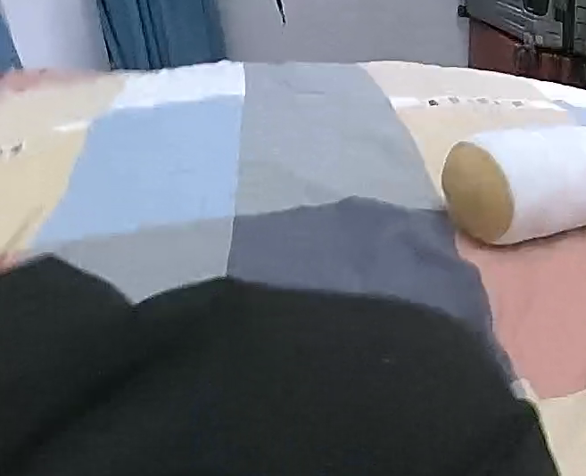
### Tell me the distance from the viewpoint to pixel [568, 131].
Around 16.2 inches.

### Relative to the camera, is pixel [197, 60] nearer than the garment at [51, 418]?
No.

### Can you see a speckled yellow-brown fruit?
No.

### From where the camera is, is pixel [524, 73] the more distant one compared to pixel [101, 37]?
No.

